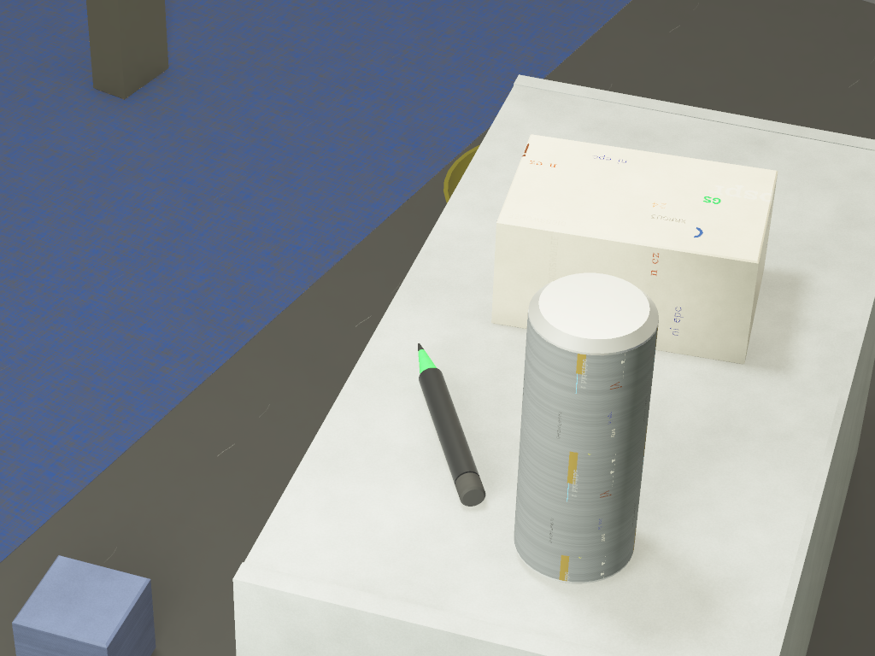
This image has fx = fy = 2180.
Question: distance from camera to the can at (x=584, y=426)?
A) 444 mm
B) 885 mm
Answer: B

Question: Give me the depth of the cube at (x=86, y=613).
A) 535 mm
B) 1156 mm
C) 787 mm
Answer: B

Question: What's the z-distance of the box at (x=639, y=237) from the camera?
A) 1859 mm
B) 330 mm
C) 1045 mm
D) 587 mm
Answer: C

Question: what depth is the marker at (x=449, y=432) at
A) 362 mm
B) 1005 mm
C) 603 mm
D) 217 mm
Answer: B

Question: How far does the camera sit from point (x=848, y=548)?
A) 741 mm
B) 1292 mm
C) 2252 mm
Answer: B

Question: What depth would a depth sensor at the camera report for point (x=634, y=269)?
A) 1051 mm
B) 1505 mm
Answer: A

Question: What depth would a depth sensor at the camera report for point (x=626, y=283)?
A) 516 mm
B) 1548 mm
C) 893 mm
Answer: C

